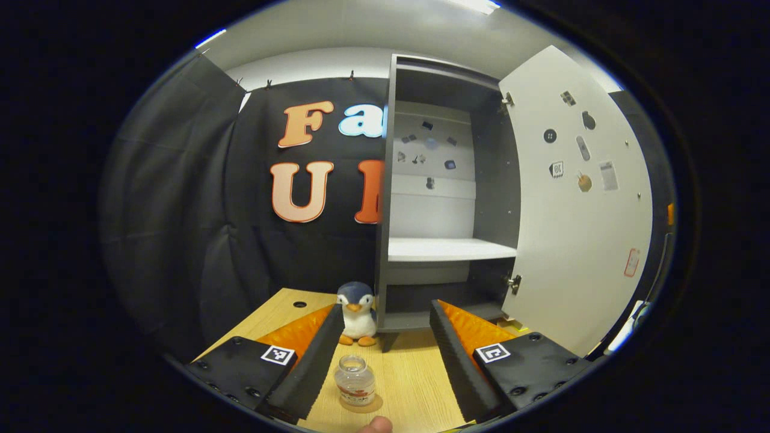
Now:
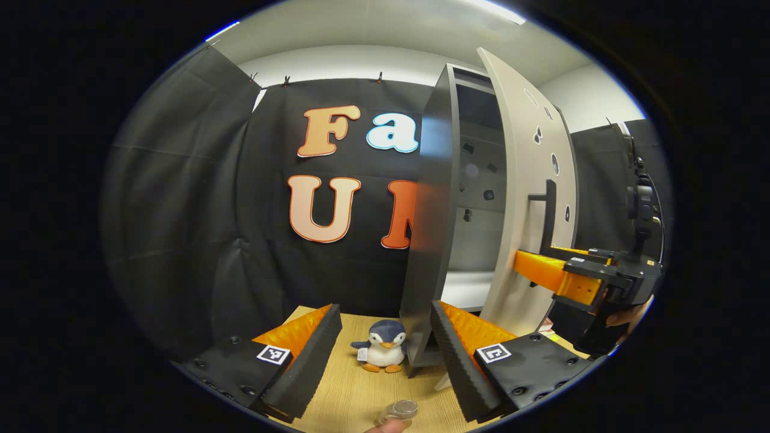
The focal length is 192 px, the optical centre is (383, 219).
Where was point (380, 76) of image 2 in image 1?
[352, 74]
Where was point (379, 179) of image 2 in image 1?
[350, 161]
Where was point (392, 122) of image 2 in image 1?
[361, 112]
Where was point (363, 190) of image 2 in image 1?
[335, 171]
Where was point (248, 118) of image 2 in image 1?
[235, 118]
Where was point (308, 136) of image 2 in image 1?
[288, 130]
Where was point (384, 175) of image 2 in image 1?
[354, 157]
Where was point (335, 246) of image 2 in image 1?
[313, 225]
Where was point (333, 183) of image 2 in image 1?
[309, 167]
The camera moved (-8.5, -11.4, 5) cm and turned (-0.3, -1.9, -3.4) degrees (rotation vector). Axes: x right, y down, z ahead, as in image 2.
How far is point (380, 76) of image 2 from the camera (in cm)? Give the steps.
Match in image 1: (352, 74)
Lens distortion: too large to triangulate
Depth by eye ≈ 76.0 cm
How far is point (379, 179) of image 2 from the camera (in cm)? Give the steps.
Match in image 1: (350, 161)
Lens distortion: too large to triangulate
Depth by eye ≈ 73.4 cm
